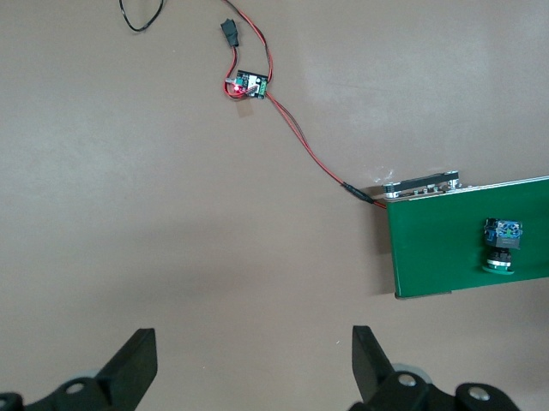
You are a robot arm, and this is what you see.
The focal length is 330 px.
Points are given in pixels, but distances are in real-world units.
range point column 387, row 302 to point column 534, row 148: 34.6 cm.
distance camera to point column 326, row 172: 54.6 cm.
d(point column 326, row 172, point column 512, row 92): 31.5 cm.
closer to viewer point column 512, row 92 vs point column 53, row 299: Point column 512, row 92.
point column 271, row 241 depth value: 56.8 cm.
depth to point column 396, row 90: 52.2 cm.
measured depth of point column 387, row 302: 57.9 cm.
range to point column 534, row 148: 52.9 cm.
